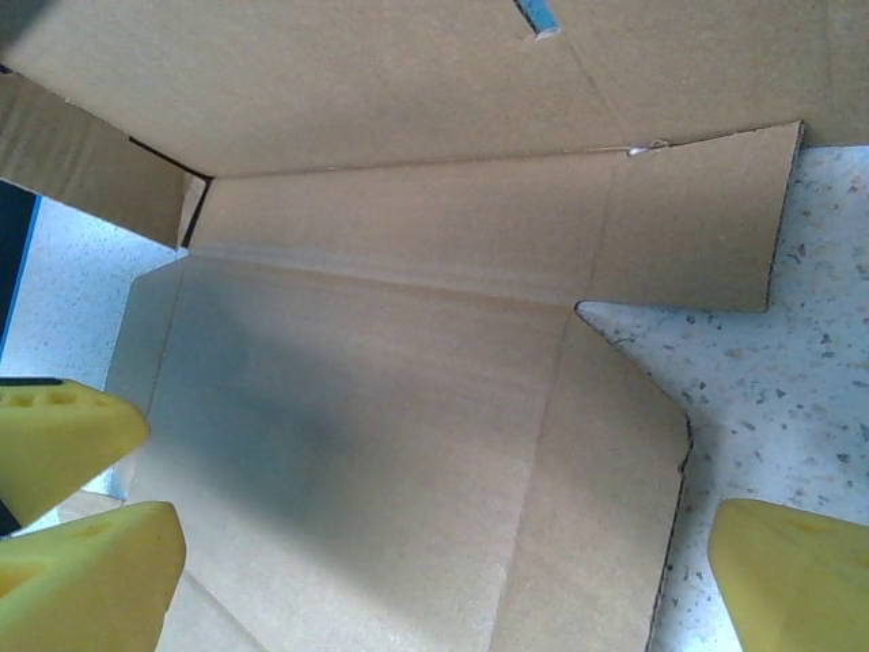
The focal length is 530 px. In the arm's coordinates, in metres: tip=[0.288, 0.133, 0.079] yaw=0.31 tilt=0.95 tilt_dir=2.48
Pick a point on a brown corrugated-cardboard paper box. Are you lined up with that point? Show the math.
Brown corrugated-cardboard paper box: pixel (402, 454)
Where the gripper would land, going straight down: (600, 510)
Gap right in the image ~ -0.073 m
Gap up in the image ~ 0.017 m
Image right, in the arm's axes = (cos(yaw), sin(yaw)) = (cos(0.31), sin(0.31)) = (0.952, 0.305)
Image up, in the arm's axes = (-sin(yaw), cos(yaw)) = (-0.305, 0.952)
Move = gap right * image right + gap up * image up = -0.073 * (0.952, 0.305) + 0.017 * (-0.305, 0.952) = (-0.075, -0.006) m
Goal = tip + move = (0.288, 0.133) + (-0.075, -0.006) = (0.213, 0.127) m
Length of the move = sqrt((-0.075)**2 + (-0.006)**2) = 0.075 m
Lined up (within 0.02 m)? 0.075 >= 0.02, so no
